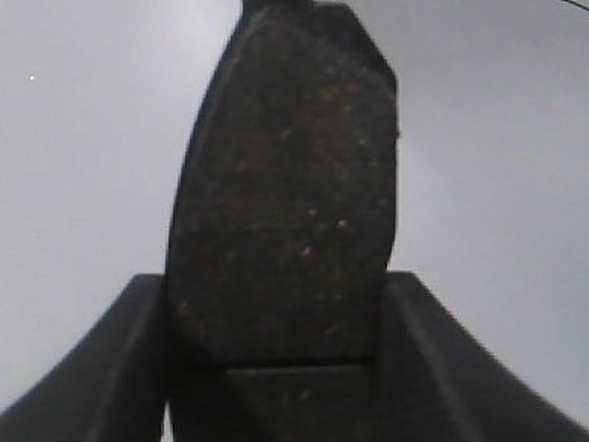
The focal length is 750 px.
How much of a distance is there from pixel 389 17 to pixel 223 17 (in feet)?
1.514

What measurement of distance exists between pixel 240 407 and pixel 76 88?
5.551 ft

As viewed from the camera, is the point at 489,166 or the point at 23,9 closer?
the point at 489,166

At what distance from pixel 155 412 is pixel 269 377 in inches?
0.78

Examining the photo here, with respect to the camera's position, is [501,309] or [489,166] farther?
[489,166]

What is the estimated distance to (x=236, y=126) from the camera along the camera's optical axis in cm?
11.2

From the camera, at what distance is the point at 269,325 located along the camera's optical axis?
0.121 m

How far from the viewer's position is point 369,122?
10.7 centimetres

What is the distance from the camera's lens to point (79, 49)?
1807 mm

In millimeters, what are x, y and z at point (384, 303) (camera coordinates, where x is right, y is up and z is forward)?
(13, -12, 115)

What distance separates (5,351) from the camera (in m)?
1.246

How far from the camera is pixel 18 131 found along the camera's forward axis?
1.593 metres

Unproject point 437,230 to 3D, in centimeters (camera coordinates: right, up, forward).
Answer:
(28.6, -1.7, 151.2)

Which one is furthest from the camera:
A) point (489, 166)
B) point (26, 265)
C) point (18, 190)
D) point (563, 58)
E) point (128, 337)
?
point (563, 58)

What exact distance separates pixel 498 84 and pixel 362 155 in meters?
1.853

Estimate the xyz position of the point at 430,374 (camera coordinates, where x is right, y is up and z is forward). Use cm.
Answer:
(1.6, -1.8, 9.4)

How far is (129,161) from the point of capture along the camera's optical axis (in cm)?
155.9

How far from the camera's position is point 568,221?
156.2cm

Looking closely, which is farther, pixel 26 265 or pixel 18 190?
pixel 18 190

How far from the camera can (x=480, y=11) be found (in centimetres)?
209.5

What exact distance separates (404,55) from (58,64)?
0.871 m

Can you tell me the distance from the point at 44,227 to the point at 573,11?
5.201ft

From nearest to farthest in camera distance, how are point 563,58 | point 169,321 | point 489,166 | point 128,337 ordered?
point 128,337, point 169,321, point 489,166, point 563,58
